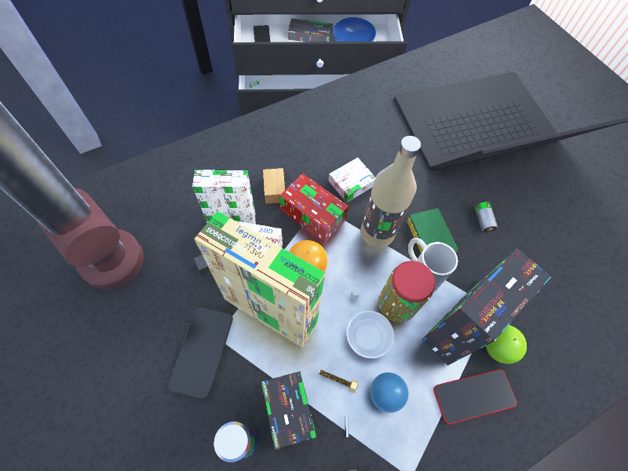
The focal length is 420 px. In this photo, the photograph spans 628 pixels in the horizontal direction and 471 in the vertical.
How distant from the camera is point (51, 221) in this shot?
24.89 inches

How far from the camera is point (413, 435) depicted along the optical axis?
0.733 meters

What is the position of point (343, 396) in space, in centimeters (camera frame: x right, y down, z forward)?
(5.4, 29.3, 75.8)

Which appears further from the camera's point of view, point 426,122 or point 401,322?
point 426,122

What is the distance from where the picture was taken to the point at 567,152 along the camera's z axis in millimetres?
1031

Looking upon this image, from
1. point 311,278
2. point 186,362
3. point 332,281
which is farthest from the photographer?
point 332,281

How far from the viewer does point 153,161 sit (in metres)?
0.977

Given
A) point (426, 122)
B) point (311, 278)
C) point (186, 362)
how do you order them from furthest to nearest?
point (426, 122) → point (186, 362) → point (311, 278)

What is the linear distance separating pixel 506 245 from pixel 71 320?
906 millimetres

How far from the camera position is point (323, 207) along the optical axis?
86.1 centimetres

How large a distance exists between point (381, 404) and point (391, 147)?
59.5cm

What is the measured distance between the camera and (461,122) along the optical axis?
1.046 meters

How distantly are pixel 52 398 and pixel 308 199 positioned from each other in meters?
0.597

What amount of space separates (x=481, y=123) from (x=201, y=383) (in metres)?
0.882

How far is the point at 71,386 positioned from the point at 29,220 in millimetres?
380

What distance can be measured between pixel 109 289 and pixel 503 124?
0.990 metres

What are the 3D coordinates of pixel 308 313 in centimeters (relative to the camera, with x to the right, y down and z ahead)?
(-0.9, 11.6, 62.0)

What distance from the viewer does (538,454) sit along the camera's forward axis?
28.65 inches

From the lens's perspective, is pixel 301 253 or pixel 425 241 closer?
pixel 301 253

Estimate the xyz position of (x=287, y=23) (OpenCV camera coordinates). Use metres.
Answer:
(-0.114, -0.918, 1.808)

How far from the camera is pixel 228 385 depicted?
76.1 cm

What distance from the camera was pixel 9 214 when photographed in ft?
2.958

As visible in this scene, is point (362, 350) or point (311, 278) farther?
point (362, 350)
